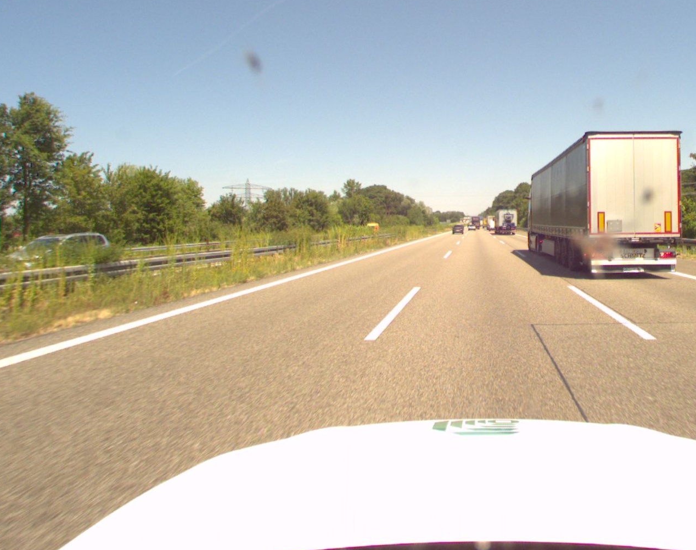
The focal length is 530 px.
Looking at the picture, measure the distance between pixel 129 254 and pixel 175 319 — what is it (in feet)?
13.4

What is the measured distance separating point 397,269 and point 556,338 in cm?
1217

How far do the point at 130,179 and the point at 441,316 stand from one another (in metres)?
51.1

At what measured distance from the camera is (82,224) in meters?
45.9

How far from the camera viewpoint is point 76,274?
12.2 meters

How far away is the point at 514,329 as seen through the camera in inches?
299

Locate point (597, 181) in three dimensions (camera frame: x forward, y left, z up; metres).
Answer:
(11.79, -6.06, 2.18)

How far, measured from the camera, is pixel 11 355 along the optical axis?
771cm

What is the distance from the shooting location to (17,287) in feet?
34.8

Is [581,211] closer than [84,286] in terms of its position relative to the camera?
No

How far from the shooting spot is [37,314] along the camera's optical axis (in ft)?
32.2

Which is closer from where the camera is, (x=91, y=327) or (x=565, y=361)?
(x=565, y=361)

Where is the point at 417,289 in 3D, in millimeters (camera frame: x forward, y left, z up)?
(12892, -1795, -344)

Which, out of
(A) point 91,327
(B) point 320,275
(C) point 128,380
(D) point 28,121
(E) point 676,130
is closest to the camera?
(C) point 128,380

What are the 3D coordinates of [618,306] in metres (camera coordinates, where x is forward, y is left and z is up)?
(9.04, -4.97, -0.62)

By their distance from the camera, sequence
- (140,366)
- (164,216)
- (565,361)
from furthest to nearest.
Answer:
1. (164,216)
2. (140,366)
3. (565,361)

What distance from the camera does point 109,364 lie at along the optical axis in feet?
22.7

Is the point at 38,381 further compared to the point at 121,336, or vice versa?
the point at 121,336

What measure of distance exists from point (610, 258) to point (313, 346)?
8.67m

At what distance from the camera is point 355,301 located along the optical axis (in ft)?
37.0

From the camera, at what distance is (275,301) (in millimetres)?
11955

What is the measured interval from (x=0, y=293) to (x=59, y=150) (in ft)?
124

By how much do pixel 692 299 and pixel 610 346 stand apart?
4.63 meters
